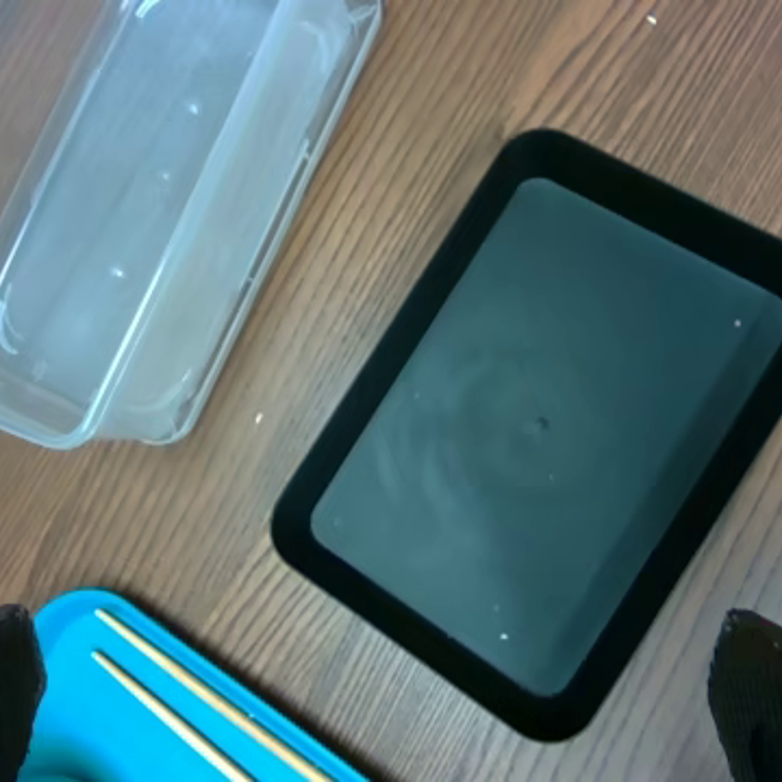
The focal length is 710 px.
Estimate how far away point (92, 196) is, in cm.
46.5
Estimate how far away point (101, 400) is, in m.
0.333
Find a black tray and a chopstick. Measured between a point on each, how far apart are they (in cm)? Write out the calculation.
Black tray: pixel (511, 487), depth ≈ 38.6 cm
Chopstick: pixel (220, 707), depth ≈ 39.7 cm
Offset in the image plane ≈ 20.5 cm
Depth offset = 39.7 - 38.6 = 1.1 cm
Total distance = √(offset in the image plane² + depth offset²) = √(20.5² + 1.1²) = 20.5 cm
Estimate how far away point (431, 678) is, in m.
0.383
